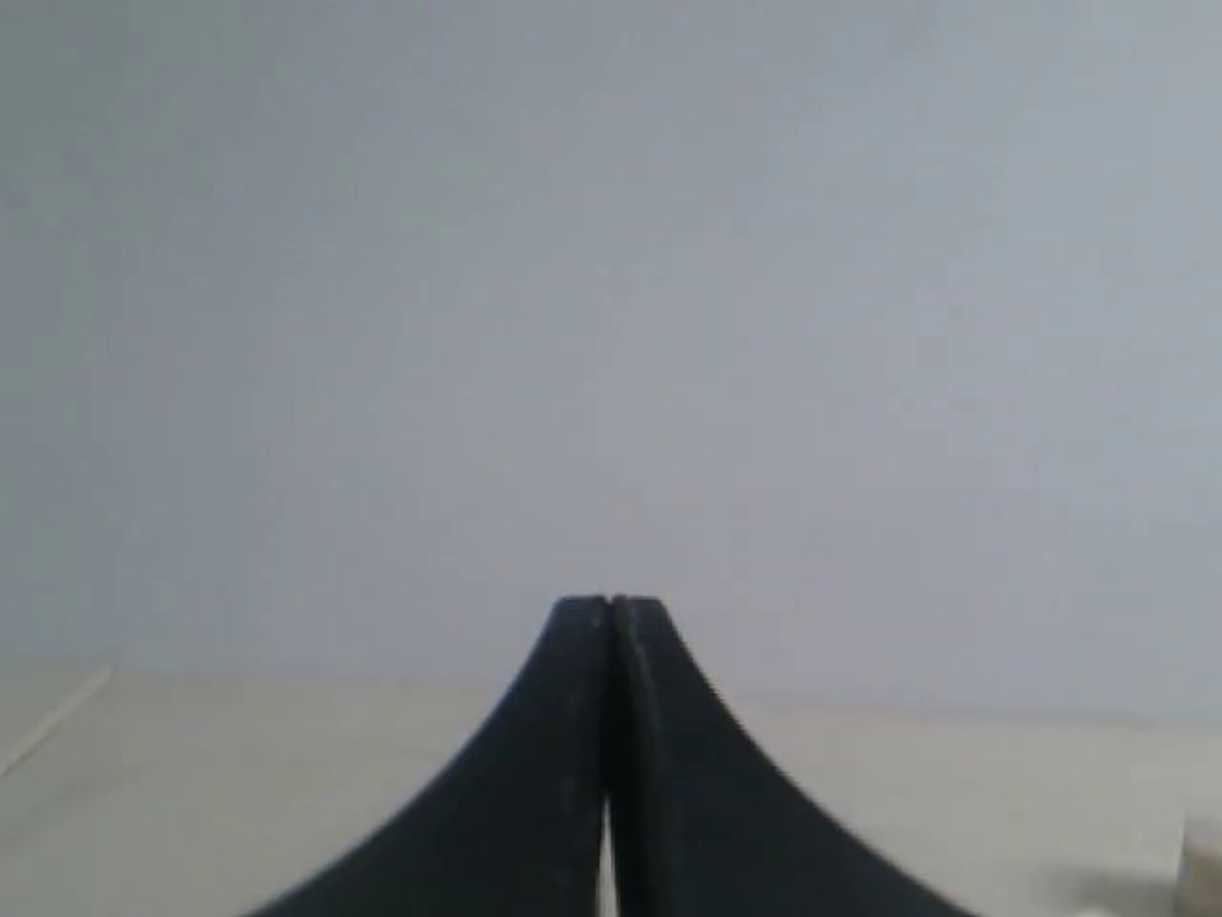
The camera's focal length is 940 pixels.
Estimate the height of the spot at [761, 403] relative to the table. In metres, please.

~0.219 m

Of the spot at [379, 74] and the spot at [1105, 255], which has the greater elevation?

the spot at [379, 74]

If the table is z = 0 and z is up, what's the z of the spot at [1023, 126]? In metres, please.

~0.404 m

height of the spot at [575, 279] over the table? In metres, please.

~0.299 m

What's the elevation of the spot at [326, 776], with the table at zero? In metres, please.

~0.000 m

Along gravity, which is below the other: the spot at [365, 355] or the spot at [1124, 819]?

the spot at [1124, 819]

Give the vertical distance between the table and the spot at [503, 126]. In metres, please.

~0.394 m

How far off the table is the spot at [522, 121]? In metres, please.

~0.397 m

